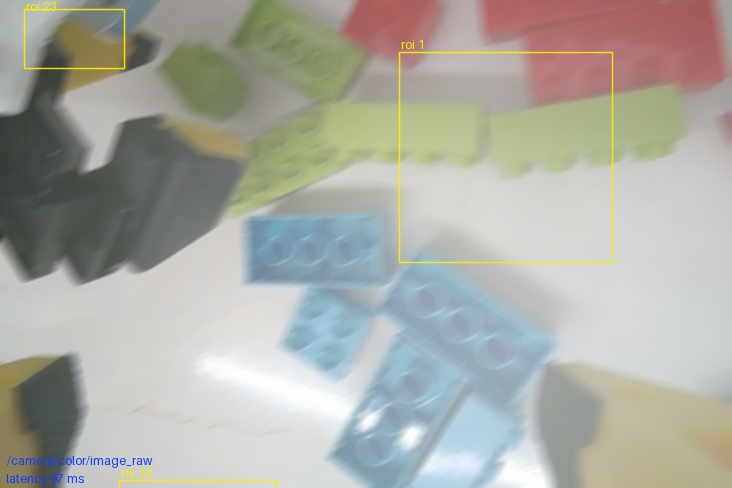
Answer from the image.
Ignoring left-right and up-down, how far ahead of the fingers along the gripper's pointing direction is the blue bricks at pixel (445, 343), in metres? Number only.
0.108
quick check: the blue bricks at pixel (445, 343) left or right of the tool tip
right
